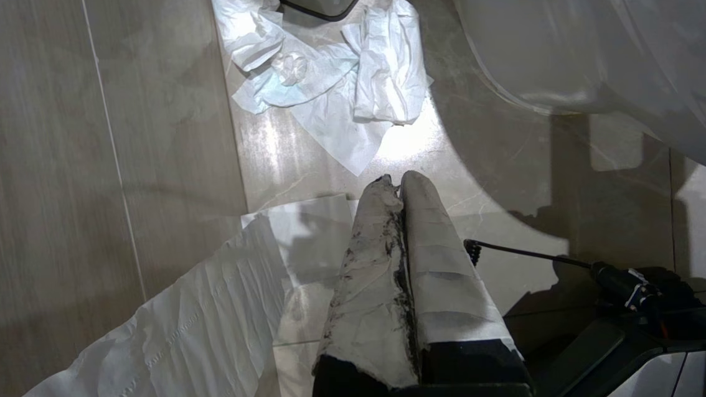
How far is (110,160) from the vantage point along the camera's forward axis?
1.033ft

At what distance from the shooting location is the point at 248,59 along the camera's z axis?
55.6 cm

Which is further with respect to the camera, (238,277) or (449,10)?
(449,10)

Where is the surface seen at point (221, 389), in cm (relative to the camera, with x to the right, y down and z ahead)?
(-7.7, 11.2, 23.5)

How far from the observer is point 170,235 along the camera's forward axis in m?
0.40

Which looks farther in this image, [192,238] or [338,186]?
[338,186]

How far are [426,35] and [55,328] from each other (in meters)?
0.55

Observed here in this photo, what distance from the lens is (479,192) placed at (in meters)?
0.61

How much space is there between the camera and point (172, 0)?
0.44 meters

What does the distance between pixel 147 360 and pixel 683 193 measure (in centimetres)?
73.1

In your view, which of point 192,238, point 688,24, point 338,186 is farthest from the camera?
point 338,186

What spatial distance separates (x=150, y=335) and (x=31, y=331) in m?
0.10

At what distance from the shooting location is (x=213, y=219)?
19.87 inches

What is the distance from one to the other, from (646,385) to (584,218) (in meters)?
0.30

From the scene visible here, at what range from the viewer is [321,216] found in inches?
24.84

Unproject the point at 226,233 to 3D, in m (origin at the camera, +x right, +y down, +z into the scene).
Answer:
(-0.168, 0.047, 0.542)

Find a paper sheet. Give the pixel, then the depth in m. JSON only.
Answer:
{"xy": [166, 340], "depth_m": 0.195}

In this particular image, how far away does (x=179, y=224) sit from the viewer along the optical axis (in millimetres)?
417
